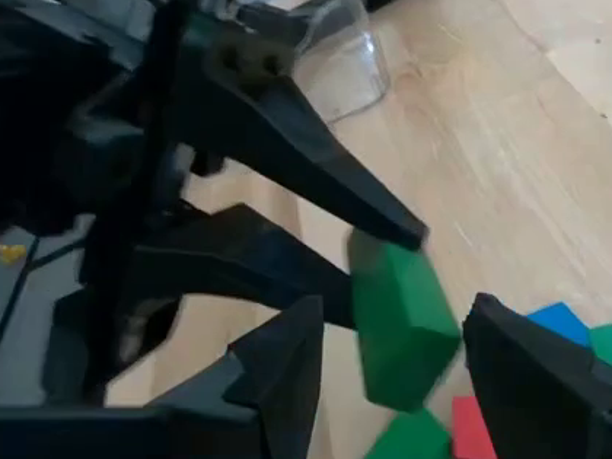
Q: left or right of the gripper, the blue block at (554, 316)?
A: Right, I think.
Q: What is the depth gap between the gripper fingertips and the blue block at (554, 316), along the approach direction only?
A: 12.7 centimetres forward.
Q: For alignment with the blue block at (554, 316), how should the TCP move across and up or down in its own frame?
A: Move 9.7 centimetres right and 7.8 centimetres down.
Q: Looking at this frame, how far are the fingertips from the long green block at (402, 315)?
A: I estimate 0.6 centimetres.
